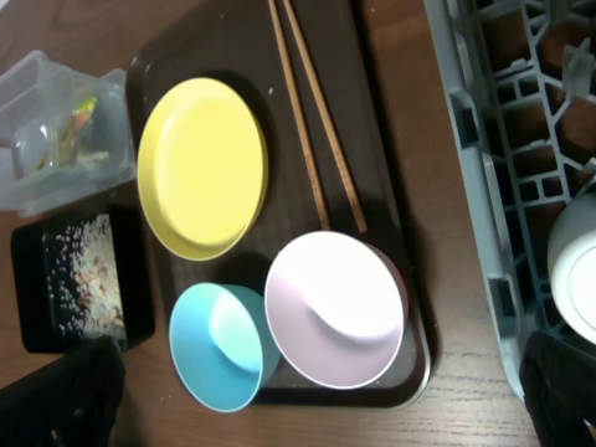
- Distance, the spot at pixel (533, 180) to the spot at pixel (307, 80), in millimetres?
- 203 mm
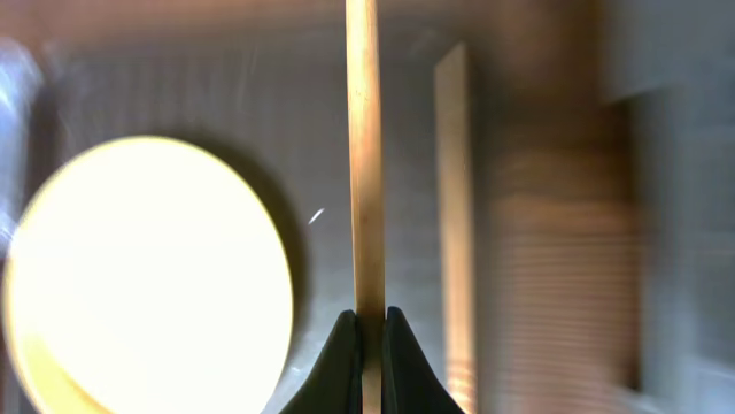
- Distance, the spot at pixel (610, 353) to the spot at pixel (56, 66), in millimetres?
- 381 mm
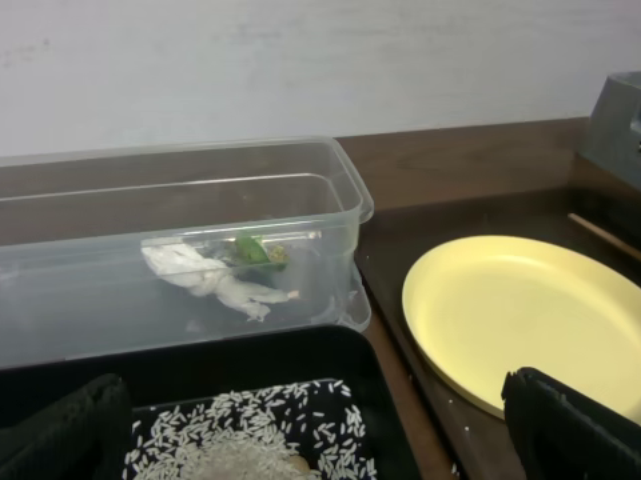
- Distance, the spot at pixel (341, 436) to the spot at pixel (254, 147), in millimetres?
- 224 mm
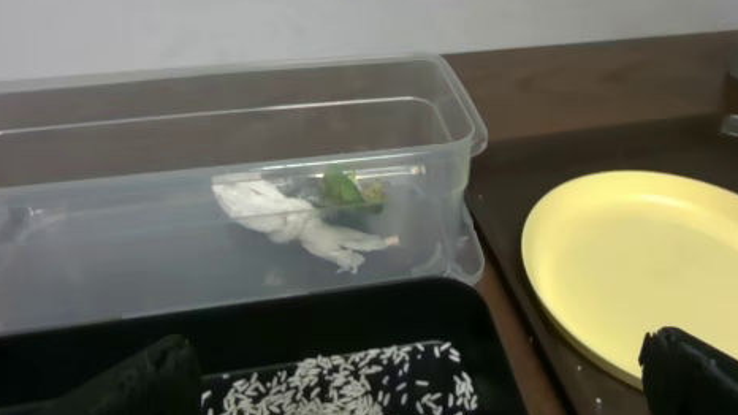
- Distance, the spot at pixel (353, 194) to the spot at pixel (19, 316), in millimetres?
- 193 mm
